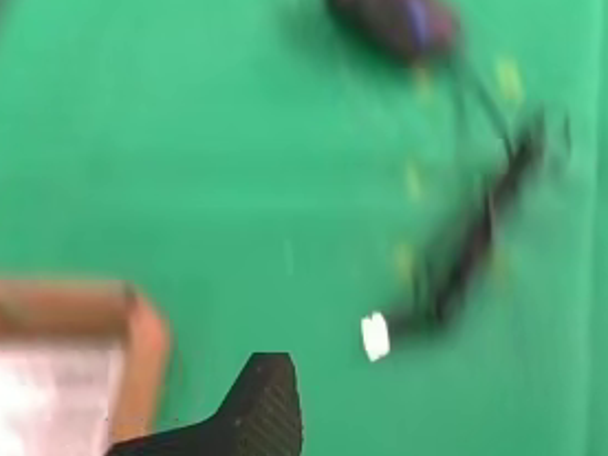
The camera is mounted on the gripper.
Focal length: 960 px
Prompt: Straight-line distance, the mouse at pixel (x=384, y=7) to the spot at pixel (x=241, y=276)?
Response: 7.6 in.

Prompt: What's the camera's distance to the mouse at pixel (x=384, y=7)?
Response: 24.5 in.

Prompt: In three-dimensional space, how far apart are the spot at pixel (x=565, y=232) and the spot at pixel (x=520, y=188)?
Response: 1.6 in.

Prompt: From the spot at pixel (x=53, y=216), how far is the spot at pixel (x=283, y=7)?
Response: 7.9 in.

Prompt: Camera-to-spot at pixel (x=53, y=216) range?
Response: 24.8 in.

Prompt: How much distance separates the camera from the spot at pixel (x=571, y=172)?
Response: 21.8 in.

